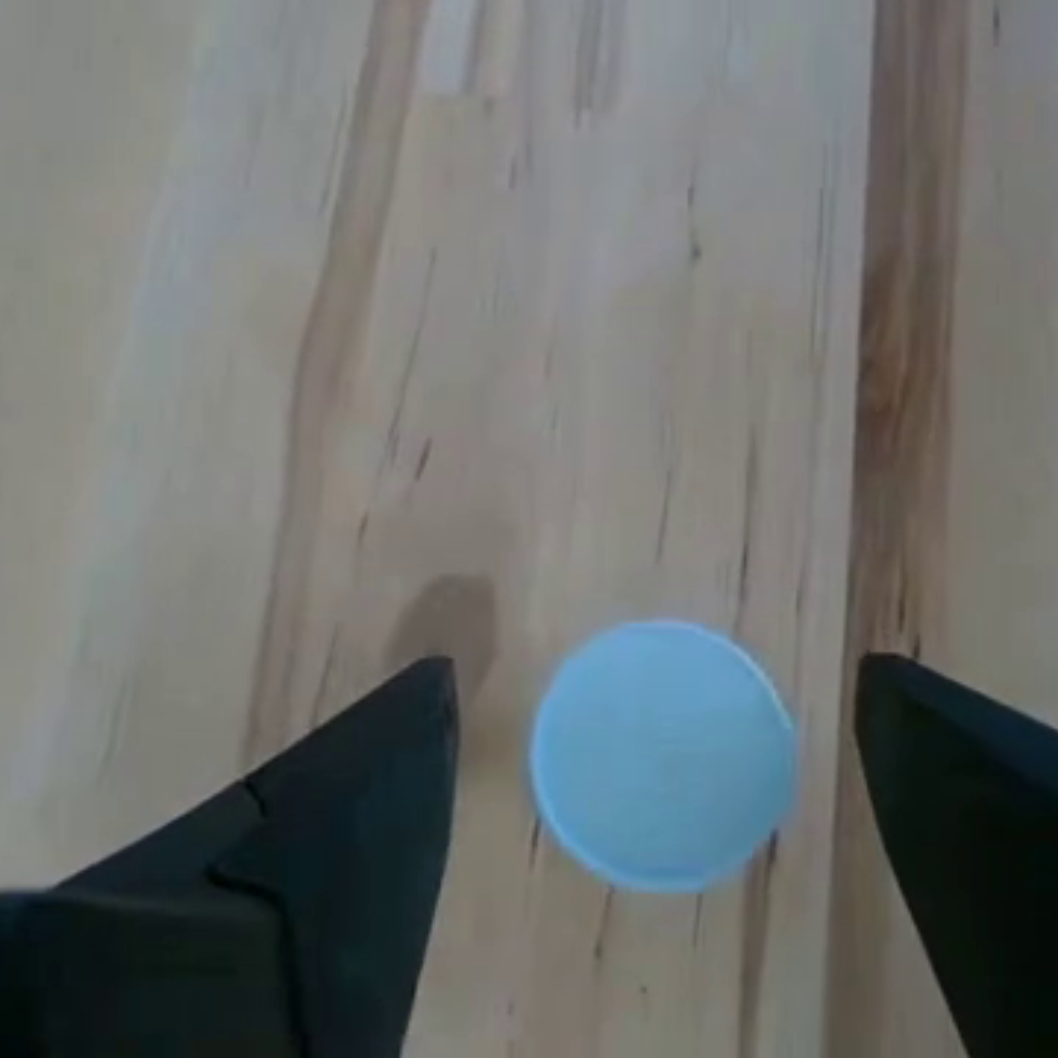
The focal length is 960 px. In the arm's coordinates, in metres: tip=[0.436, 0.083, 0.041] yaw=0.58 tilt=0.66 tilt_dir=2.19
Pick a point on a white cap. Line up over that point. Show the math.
White cap: at (665, 730)
Going straight down, the gripper lands at: (674, 693)
Error right in the picture: about -0.002 m
Error up in the picture: about -0.006 m
Picture right, in the arm's axes = (cos(yaw), sin(yaw)) = (cos(0.58), sin(0.58)) = (0.836, 0.548)
Picture up, in the arm's axes = (-sin(yaw), cos(yaw)) = (-0.548, 0.836)
Move = error right * picture right + error up * picture up = -0.002 * (0.836, 0.548) + (-0.006) * (-0.548, 0.836) = (0.002, -0.006) m
New position = tip + move = (0.436, 0.083) + (0.002, -0.006) = (0.438, 0.077) m
Length of the move = sqrt(0.002^2 + (-0.006)^2) = 0.006 m
Lined up before the move (within 0.02 m)? 0.006 < 0.02, so yes
